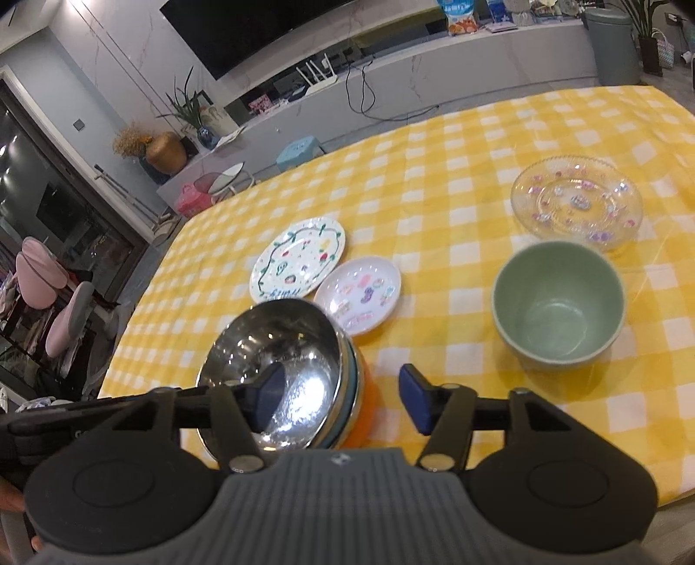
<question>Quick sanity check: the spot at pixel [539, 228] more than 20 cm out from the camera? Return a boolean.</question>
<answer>true</answer>
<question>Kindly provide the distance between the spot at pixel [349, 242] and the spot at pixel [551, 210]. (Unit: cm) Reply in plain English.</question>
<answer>It comes to 24.7 cm.</answer>
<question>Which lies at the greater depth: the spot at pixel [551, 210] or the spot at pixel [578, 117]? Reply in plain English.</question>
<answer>The spot at pixel [578, 117] is farther.</answer>
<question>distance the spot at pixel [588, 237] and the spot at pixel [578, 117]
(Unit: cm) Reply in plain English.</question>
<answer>It's about 26.3 cm.</answer>
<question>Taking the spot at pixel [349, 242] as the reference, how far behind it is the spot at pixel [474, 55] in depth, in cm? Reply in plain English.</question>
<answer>It's 79.3 cm farther away.</answer>
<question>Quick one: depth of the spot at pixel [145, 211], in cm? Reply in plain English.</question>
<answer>I'd say 237.9 cm.</answer>
